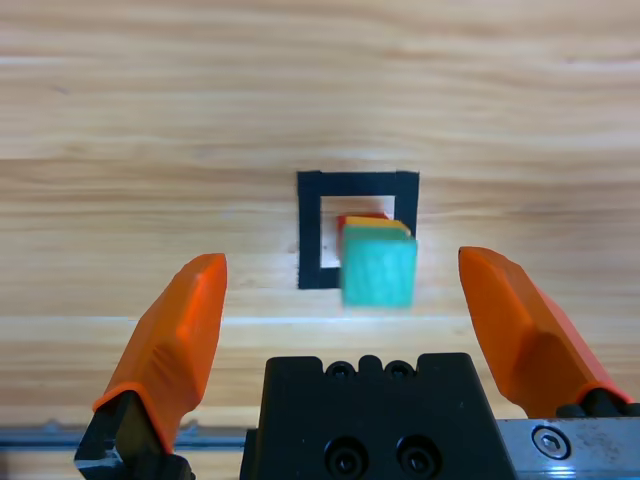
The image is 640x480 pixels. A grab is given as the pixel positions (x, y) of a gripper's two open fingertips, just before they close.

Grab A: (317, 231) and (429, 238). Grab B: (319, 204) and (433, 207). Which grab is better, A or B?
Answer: A

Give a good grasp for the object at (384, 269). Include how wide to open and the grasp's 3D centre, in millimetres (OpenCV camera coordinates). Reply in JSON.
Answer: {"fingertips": [[322, 260], [419, 261]], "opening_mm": 62, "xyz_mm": [34, 12, 253]}

